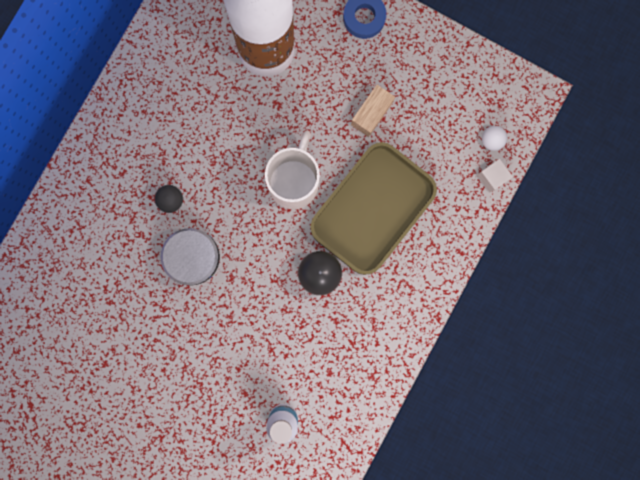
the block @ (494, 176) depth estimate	44.5 inches
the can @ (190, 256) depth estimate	43.8 inches
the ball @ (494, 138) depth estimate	44.5 inches
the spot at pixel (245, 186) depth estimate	45.6 inches
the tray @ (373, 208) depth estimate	45.5 inches
